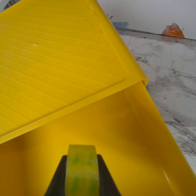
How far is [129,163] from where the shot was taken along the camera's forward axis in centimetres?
15.3

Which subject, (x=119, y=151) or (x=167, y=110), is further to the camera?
(x=167, y=110)

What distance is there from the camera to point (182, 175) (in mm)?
112

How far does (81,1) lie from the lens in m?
0.150

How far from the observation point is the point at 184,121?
0.308 m

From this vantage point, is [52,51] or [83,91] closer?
[83,91]

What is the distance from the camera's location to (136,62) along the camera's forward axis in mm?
115

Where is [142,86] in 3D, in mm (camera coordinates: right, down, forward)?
(36, -9, 110)

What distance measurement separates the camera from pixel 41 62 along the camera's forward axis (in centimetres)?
13.3

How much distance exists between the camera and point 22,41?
5.84 inches

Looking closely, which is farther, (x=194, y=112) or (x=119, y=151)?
(x=194, y=112)

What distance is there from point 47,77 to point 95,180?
3.93 inches

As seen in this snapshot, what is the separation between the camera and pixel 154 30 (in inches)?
15.94

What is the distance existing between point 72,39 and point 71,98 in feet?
0.218

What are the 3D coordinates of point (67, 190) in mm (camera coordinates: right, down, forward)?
(-16, 45, 64)

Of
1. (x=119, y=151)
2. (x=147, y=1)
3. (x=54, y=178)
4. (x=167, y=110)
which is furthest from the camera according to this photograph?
(x=147, y=1)

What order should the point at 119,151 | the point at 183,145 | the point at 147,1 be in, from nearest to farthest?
1. the point at 119,151
2. the point at 183,145
3. the point at 147,1

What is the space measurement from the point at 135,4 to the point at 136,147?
36.3 centimetres

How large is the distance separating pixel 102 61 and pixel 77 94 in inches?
1.55

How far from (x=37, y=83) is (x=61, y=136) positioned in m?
0.082

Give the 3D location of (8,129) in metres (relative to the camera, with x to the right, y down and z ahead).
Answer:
(-0.092, 0.030, 0.112)

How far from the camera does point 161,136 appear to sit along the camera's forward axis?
119mm

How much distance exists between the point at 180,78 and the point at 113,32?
0.281 metres
